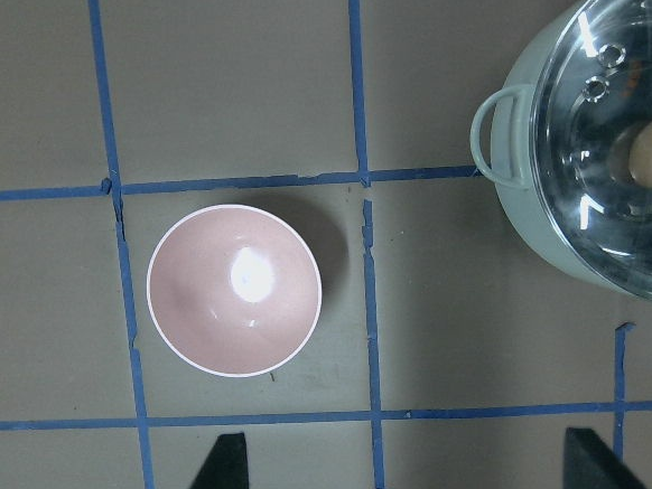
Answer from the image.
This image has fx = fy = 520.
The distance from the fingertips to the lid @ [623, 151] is 0.369 m.
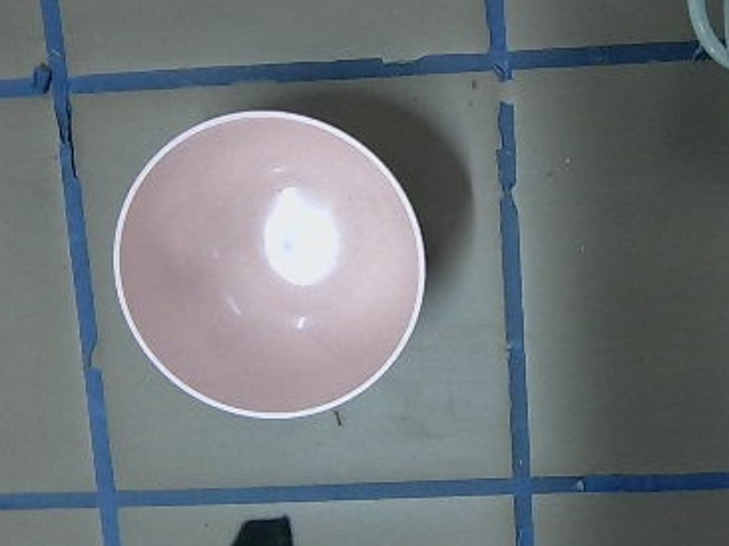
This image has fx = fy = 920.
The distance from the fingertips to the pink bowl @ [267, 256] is 0.371 m.
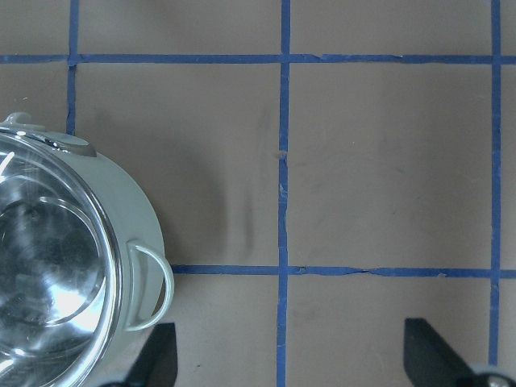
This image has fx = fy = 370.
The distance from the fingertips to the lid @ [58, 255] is 0.312 m.
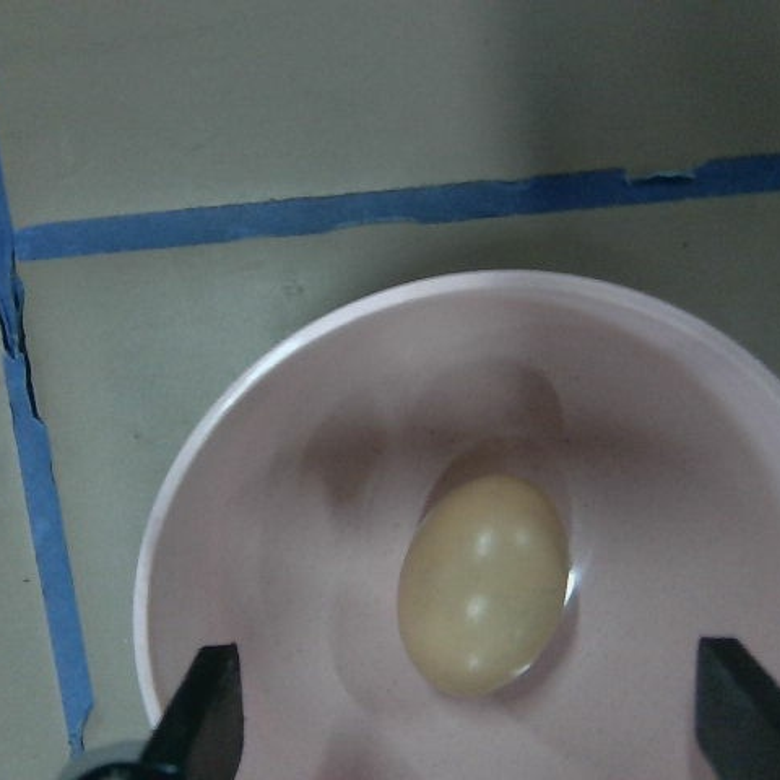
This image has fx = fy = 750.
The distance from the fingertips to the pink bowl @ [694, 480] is 0.076 m.
